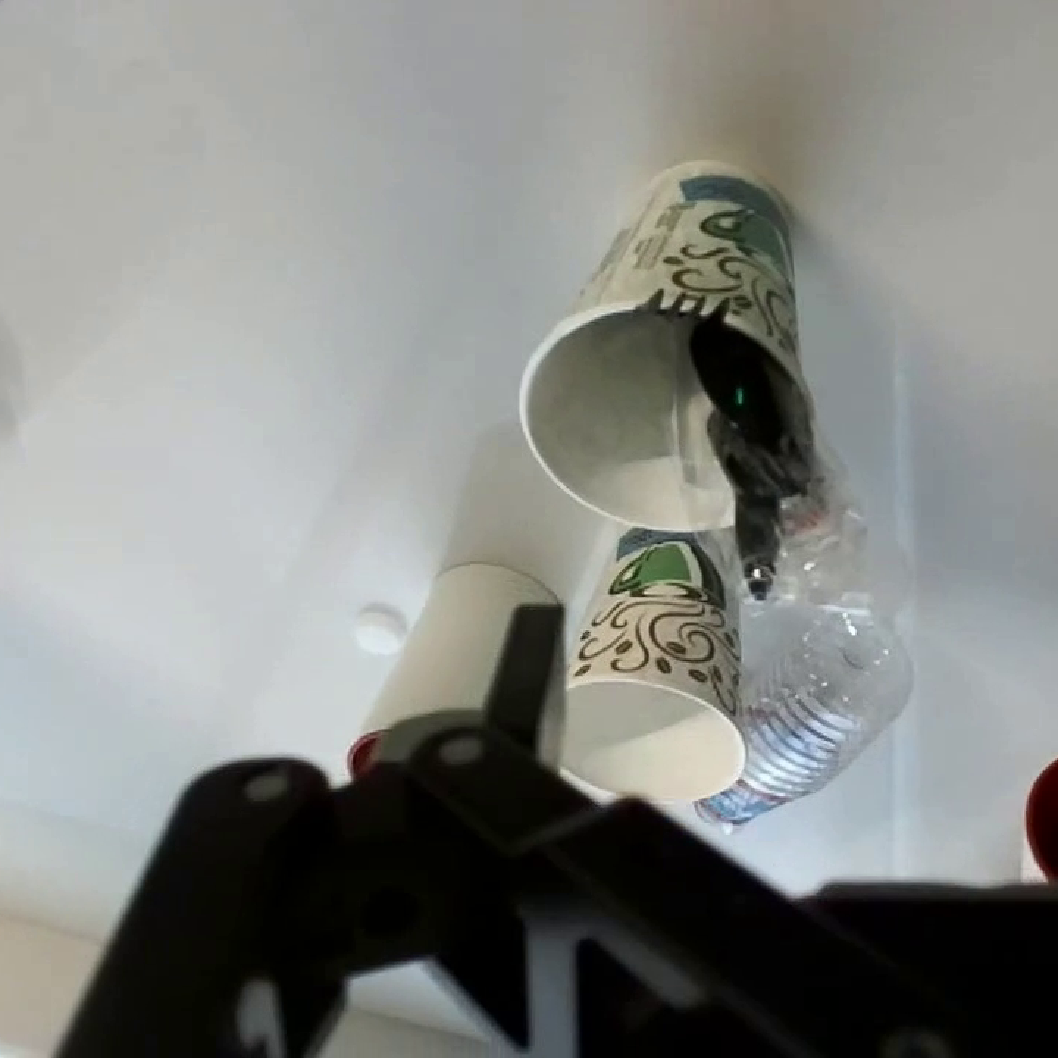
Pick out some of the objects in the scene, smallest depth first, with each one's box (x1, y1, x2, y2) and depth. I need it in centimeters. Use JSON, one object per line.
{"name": "white paper cup", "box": [520, 162, 802, 530], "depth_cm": 34.0}
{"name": "white paper cup", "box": [561, 529, 745, 801], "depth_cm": 42.0}
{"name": "white paper cup", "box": [347, 563, 557, 779], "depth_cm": 48.7}
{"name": "clear plastic bottle", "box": [697, 605, 913, 827], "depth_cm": 52.1}

